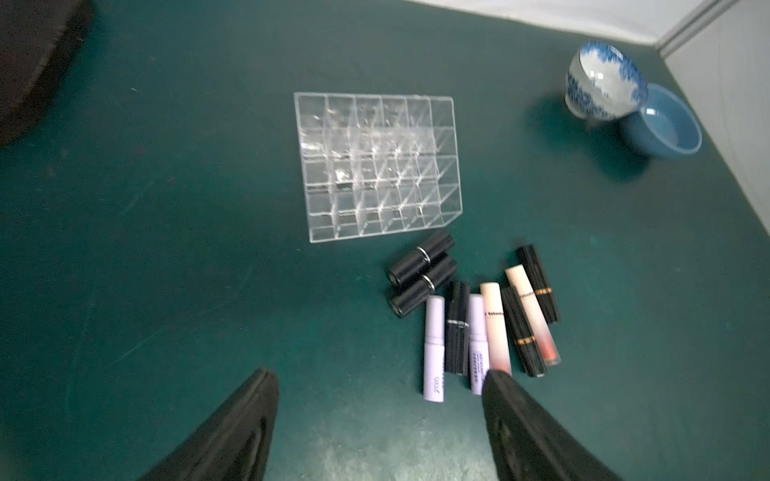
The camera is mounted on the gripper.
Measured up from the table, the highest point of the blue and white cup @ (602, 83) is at 5 centimetres.
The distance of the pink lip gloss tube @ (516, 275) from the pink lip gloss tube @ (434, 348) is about 12 centimetres.
